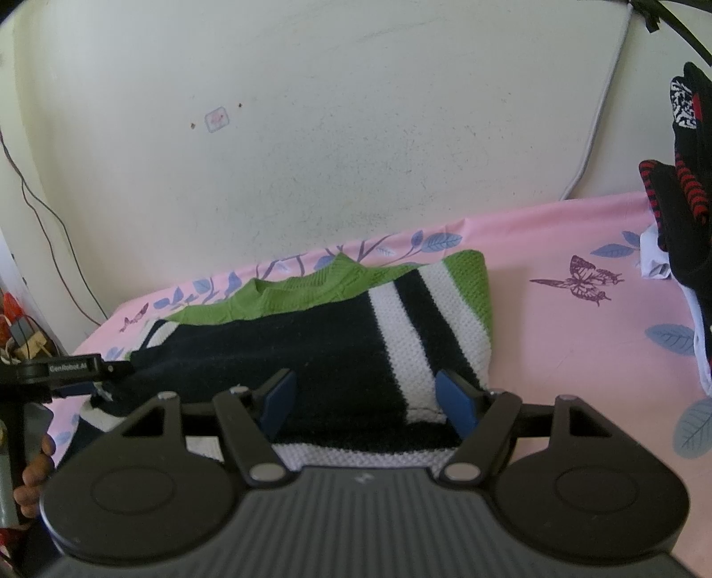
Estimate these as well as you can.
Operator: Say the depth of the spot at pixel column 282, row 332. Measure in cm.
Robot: 25.2 centimeters.
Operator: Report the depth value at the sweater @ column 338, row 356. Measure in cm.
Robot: 20.6 centimeters.
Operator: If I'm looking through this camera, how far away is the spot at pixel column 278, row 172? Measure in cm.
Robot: 35.0 centimeters.
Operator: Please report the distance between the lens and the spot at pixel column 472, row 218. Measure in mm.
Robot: 328 millimeters.
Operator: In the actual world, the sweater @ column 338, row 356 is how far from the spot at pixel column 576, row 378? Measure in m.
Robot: 0.141 meters.
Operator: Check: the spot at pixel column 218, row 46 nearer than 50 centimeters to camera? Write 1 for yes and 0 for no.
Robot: 1
